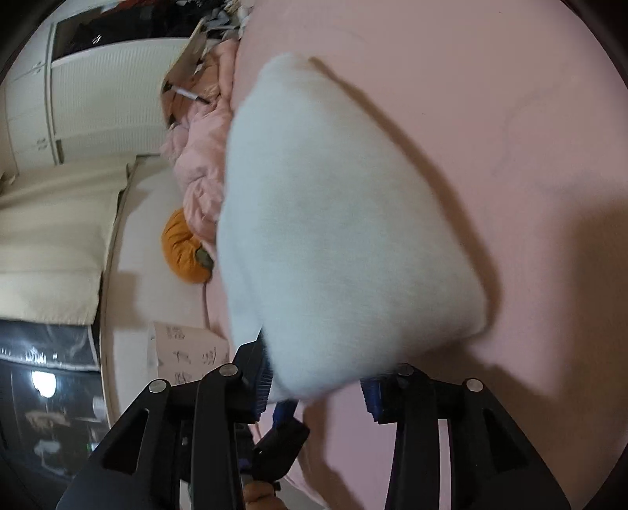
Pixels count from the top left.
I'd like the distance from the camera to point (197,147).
Point (197,147) sits about 58.3 centimeters away.
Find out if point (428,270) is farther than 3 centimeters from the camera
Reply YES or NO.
YES.
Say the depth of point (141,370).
Around 78.7 centimeters.
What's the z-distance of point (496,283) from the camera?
7.7 centimeters from the camera.
